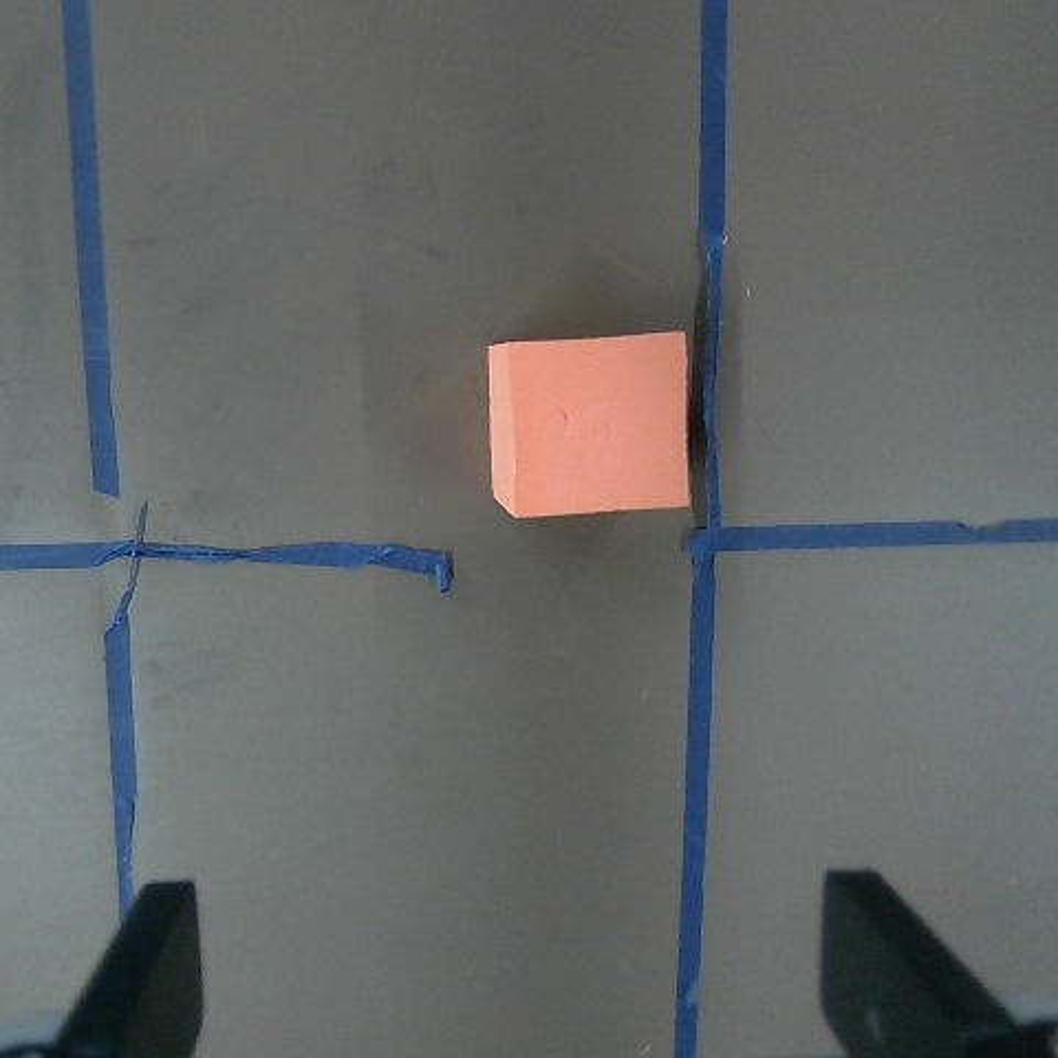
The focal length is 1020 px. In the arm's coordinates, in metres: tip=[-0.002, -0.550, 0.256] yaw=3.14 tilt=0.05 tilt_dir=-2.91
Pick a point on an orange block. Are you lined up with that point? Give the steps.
Orange block: at (587, 408)
Going straight down, the gripper lands at: (433, 618)
Gap right in the image: about 0.050 m
Gap up in the image: about 0.081 m
Image right, in the arm's axes = (cos(yaw), sin(yaw)) = (cos(3.14), sin(3.14)) = (-1.000, 0.002)
Image up, in the arm's axes = (-sin(yaw), cos(yaw)) = (-0.002, -1.000)
Move = gap right * image right + gap up * image up = 0.050 * (-1.000, 0.002) + 0.081 * (-0.002, -1.000) = (-0.050, -0.081) m
Goal = tip + move = (-0.002, -0.550) + (-0.050, -0.081) = (-0.052, -0.631) m
Distance to move = sqrt((-0.050)^2 + (-0.081)^2) = 0.095 m
Lined up (within 0.02 m)? 0.095 >= 0.02, so no
